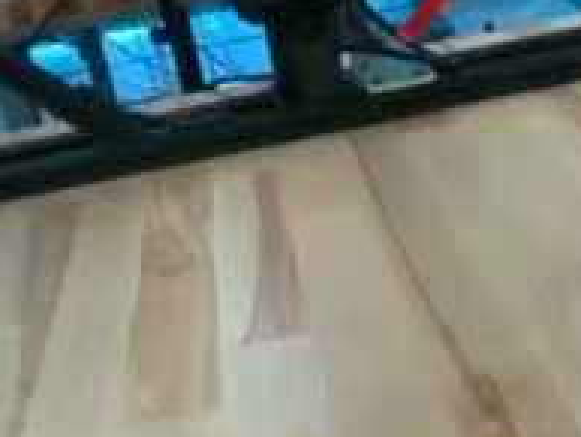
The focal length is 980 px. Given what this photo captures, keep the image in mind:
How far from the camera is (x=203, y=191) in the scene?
2.148ft

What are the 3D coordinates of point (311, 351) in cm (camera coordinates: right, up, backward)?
(1.0, -6.0, -43.4)

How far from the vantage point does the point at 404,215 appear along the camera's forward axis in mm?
555

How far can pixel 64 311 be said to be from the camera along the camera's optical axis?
524 millimetres

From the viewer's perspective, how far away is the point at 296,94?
2.346 ft

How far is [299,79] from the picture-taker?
70.9 centimetres

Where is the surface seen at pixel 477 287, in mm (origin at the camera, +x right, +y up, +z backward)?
(89, -33, -462)

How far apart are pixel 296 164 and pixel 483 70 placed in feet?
0.544

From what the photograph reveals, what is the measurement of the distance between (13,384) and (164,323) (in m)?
0.077

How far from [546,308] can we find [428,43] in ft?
1.494

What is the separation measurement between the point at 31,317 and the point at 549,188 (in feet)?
0.961

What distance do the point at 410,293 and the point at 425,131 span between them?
23.5 cm

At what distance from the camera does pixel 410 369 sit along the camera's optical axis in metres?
0.405

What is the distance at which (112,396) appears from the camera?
1.421ft

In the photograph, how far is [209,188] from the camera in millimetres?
658

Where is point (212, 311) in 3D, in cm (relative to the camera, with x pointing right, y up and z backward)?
(-3.9, -4.7, -49.1)

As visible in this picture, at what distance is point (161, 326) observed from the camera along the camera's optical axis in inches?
19.06
